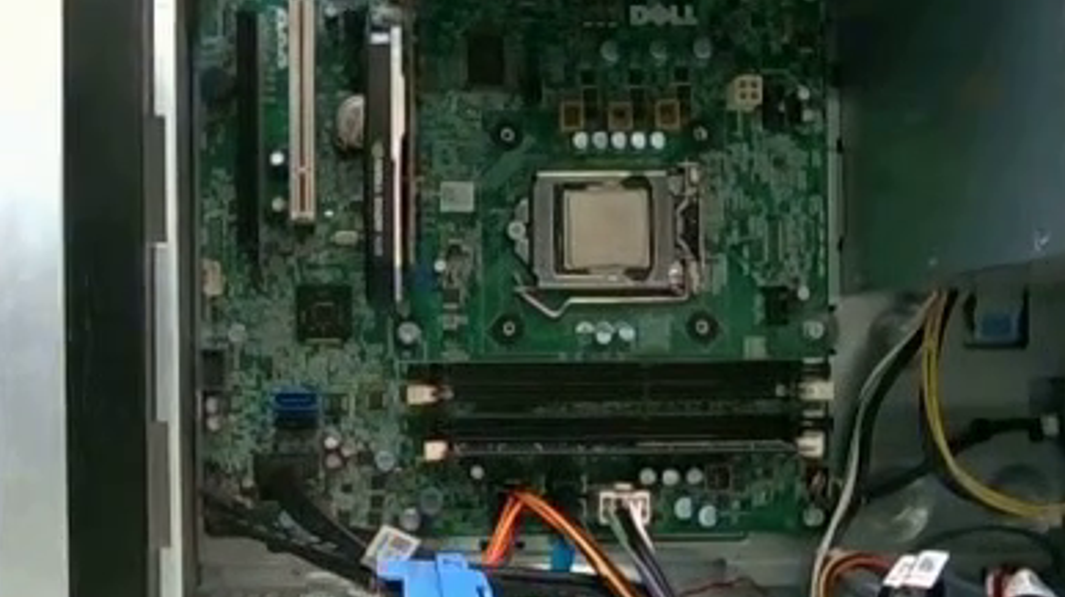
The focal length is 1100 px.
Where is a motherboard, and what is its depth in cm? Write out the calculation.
Pixel: (518, 207)
Edges: (199, 222), (832, 222)
Apparent size = 832 - 199 = 633 px
Real size ≈ 24.5 cm
Distance = focal length * real size / apparent size = 1100 * 24.5 / 633 = 42.6 cm
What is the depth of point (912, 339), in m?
0.41
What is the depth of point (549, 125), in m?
0.42
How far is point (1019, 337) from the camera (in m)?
0.43
